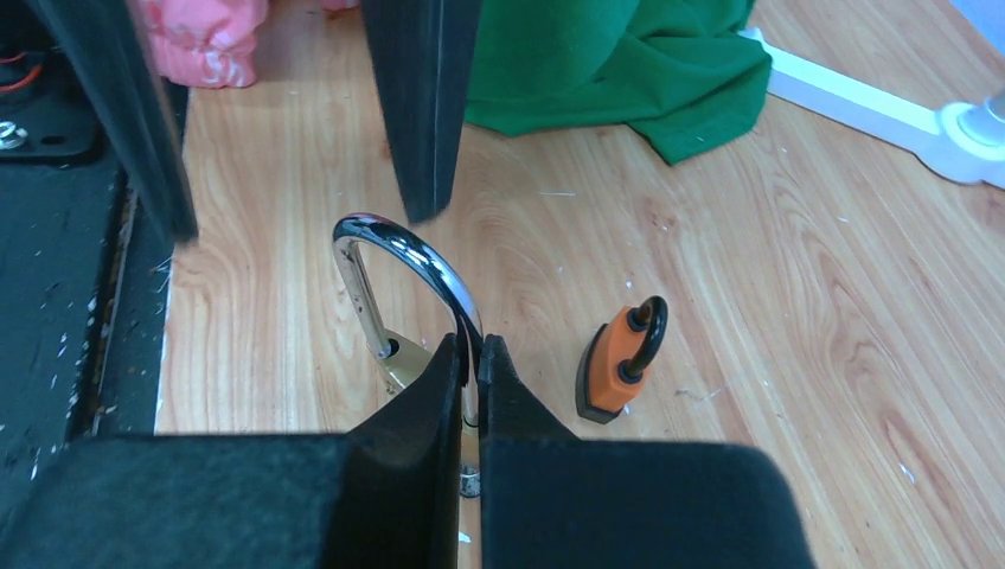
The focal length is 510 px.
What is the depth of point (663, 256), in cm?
30.3
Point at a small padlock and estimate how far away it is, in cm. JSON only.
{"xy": [619, 355], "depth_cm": 22.0}
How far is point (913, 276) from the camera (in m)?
0.33
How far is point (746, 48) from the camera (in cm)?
35.7
